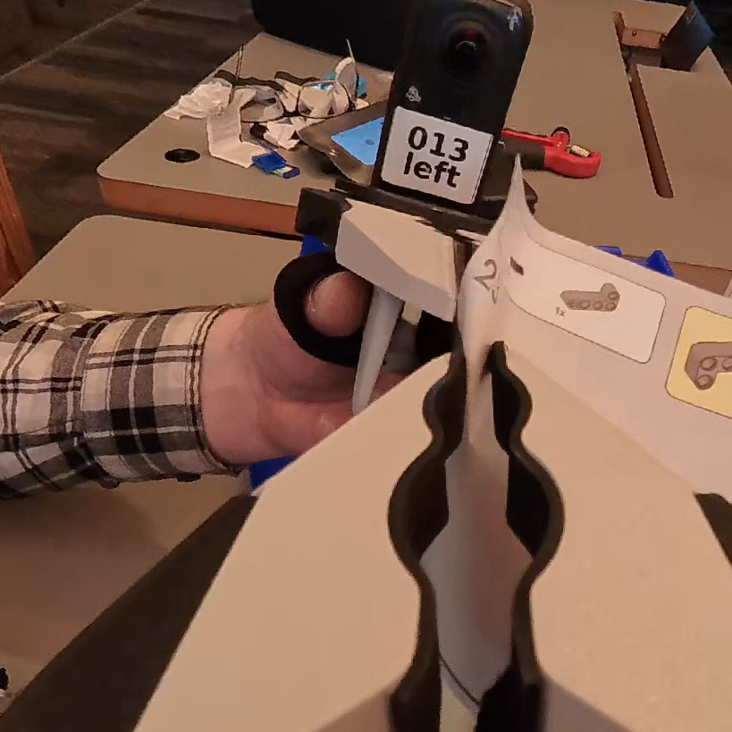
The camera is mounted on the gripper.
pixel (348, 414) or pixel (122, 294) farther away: pixel (122, 294)
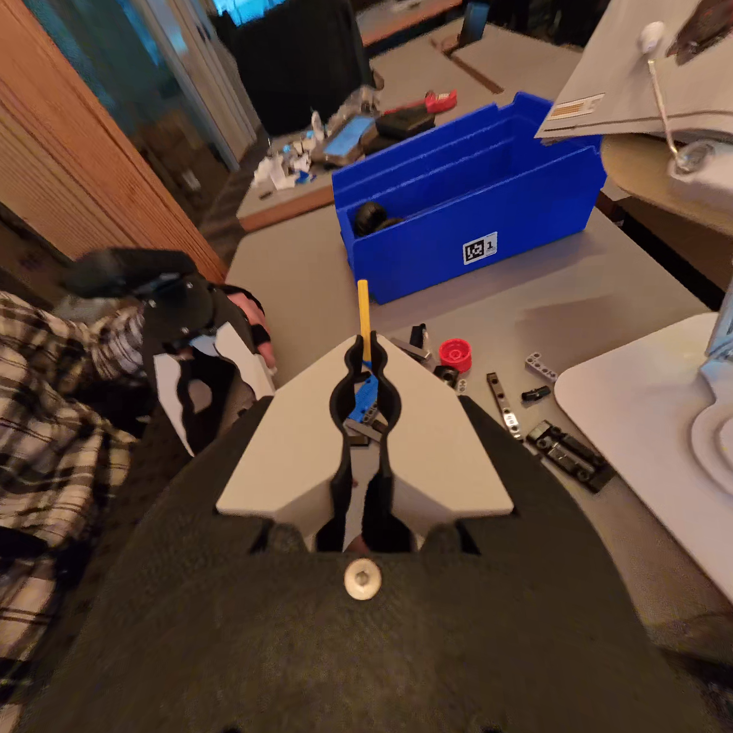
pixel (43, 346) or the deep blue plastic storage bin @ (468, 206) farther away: pixel (43, 346)
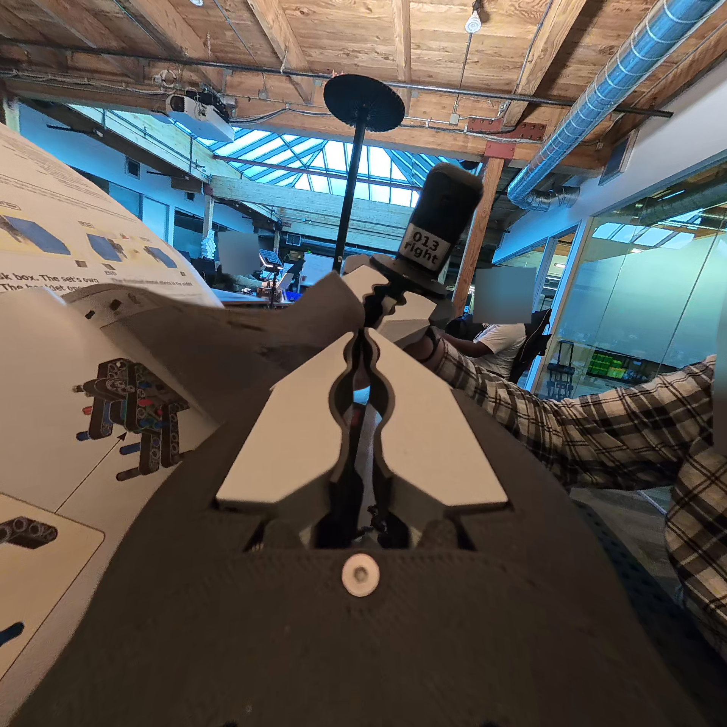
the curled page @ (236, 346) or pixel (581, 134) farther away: pixel (581, 134)
